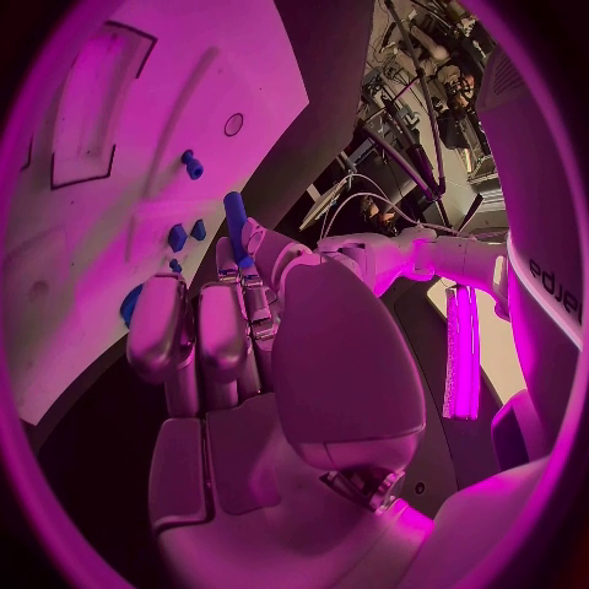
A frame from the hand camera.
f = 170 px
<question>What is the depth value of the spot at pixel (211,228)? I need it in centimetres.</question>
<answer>That's 25.8 cm.</answer>
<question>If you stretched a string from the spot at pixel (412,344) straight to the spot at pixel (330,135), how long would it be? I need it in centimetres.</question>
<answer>roughly 200.2 cm</answer>
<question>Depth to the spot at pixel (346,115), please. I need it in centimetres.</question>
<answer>Close to 29.1 cm.</answer>
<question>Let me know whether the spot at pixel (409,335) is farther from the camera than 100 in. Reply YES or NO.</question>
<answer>NO</answer>
